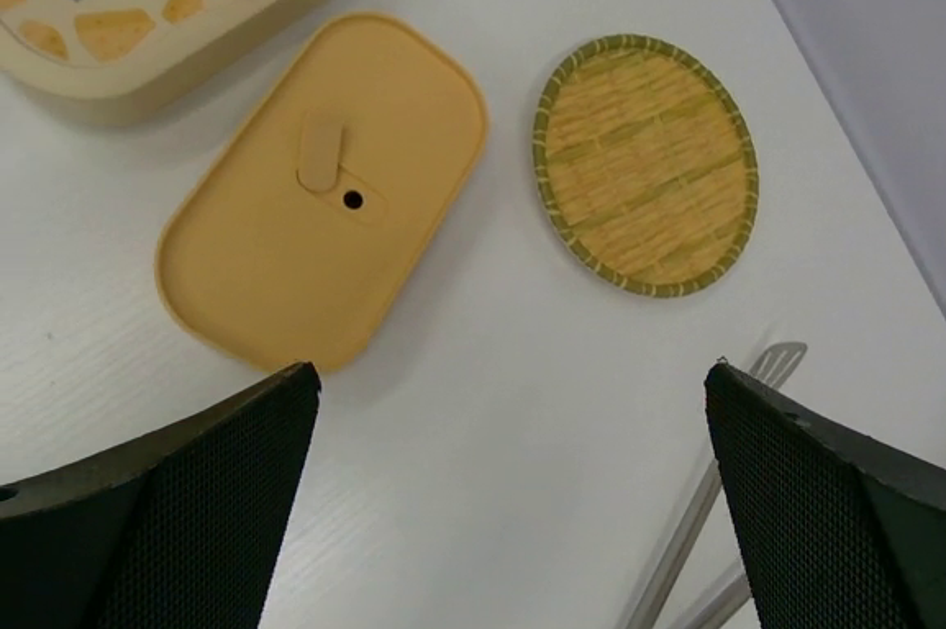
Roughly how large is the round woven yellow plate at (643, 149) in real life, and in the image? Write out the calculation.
Actual span ≈ 17.7 cm
Opposite edges: (613, 37), (678, 296)
Span in the image = sqrt((678 - 613)^2 + (296 - 37)^2) = 267 px
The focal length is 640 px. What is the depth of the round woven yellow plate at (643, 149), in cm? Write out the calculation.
Distance from the camera = focal length * actual span / span in the image = 640 * 17.7 / 267 = 42.4 cm
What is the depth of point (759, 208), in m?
0.486
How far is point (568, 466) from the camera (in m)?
0.398
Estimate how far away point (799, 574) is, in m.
0.100
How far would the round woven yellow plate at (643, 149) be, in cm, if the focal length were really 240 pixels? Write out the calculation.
Distance from the camera = focal length * actual span / span in the image = 240 * 17.7 / 267 = 15.9 cm
